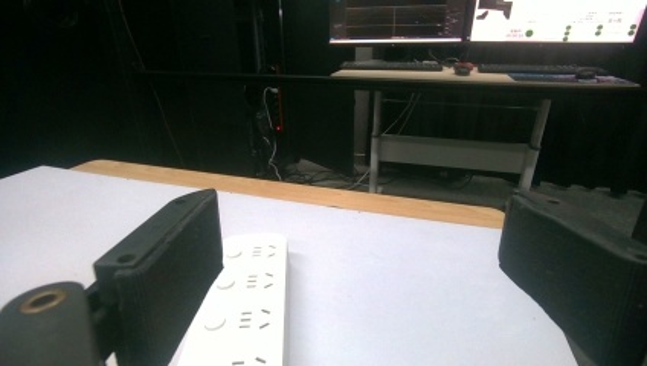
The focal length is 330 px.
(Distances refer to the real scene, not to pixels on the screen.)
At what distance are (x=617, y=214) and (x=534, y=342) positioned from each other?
2146mm

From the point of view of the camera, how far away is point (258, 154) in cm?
204.7

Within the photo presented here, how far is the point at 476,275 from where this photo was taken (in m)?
0.340

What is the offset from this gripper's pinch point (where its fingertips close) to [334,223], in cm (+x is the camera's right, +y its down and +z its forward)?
(0.7, 4.7, 32.3)

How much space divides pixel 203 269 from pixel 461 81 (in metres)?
1.207

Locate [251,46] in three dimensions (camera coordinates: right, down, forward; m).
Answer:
(-0.435, -0.825, 2.001)

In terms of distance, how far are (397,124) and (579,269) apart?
2284 millimetres

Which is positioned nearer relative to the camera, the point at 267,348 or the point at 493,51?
the point at 267,348

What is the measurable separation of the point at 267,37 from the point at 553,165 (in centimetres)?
204.9

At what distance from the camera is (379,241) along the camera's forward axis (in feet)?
1.306

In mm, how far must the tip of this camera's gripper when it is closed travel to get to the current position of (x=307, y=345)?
195

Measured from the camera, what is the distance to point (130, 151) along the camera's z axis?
147.8 cm

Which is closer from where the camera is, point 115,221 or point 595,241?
point 595,241

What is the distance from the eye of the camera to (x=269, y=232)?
41.5 cm

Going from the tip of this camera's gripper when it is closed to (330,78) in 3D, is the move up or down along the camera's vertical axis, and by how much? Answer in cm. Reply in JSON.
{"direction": "up", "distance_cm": 39.2}

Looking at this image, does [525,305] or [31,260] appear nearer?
[525,305]

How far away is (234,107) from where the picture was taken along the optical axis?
1726mm

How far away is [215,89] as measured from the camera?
5.529 feet

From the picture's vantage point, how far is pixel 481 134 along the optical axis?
211.1 cm

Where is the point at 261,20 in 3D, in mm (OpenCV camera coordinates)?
(-380, -1006, 2048)

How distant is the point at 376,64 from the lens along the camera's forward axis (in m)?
1.527

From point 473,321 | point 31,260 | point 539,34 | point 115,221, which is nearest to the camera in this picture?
point 473,321

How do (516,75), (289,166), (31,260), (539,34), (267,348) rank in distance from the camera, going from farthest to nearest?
(289,166)
(539,34)
(516,75)
(31,260)
(267,348)

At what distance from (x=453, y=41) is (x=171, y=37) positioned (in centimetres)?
134.3

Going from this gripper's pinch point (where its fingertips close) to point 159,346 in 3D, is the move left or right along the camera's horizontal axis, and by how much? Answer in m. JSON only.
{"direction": "left", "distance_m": 0.041}

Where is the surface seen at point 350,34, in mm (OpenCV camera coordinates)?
(139, -756, 1684)
